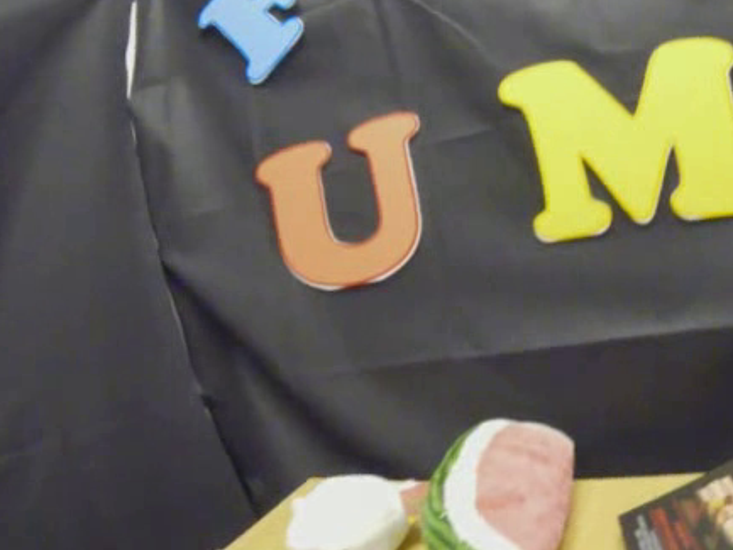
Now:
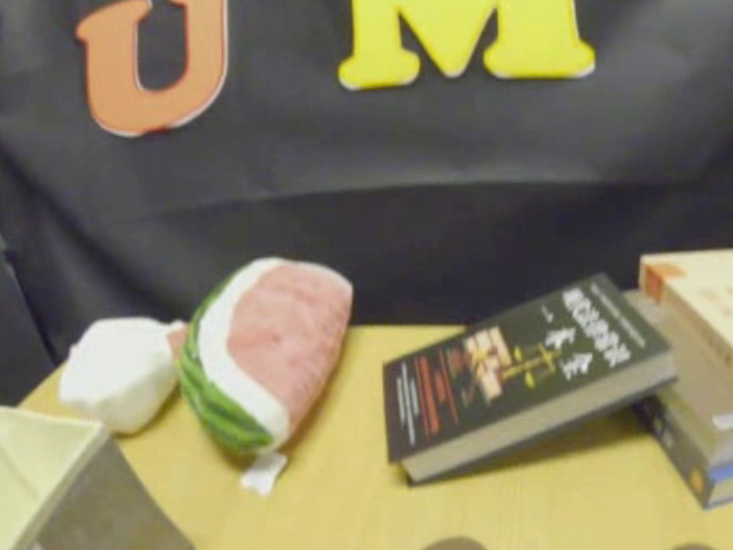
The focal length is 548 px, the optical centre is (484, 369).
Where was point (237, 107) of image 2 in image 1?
[437, 262]
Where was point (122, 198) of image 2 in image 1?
[324, 352]
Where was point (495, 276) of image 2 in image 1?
[711, 423]
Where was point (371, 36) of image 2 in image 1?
[560, 185]
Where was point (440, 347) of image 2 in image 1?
[675, 497]
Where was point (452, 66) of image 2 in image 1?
[642, 213]
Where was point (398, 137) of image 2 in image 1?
[599, 290]
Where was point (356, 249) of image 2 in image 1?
[572, 405]
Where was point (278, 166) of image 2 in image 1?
[488, 321]
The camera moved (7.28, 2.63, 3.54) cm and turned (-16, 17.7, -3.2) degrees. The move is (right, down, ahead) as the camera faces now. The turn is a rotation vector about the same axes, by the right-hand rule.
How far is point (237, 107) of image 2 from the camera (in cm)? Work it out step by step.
In image 1: (437, 262)
Lens distortion: too large to triangulate
Depth by eye ≈ 66.7 cm
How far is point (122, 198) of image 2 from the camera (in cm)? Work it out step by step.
In image 1: (324, 352)
Lens distortion: too large to triangulate
Depth by eye ≈ 74.0 cm
